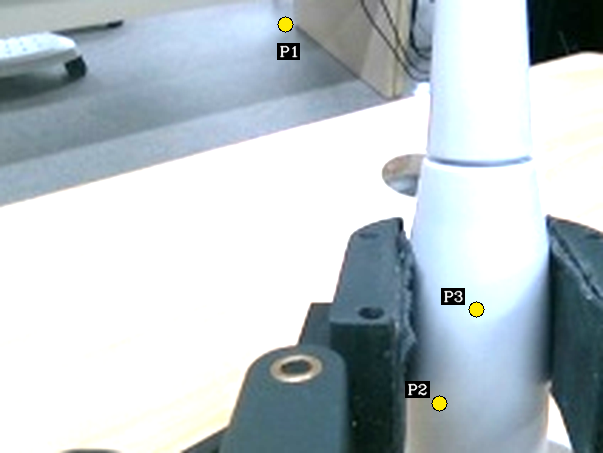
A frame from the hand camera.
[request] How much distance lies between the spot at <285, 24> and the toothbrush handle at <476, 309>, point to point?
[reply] around 83.6 inches
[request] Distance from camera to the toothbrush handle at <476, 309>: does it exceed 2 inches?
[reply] yes
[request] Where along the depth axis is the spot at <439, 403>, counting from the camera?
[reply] around 3.6 inches
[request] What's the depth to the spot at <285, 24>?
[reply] around 82.6 inches
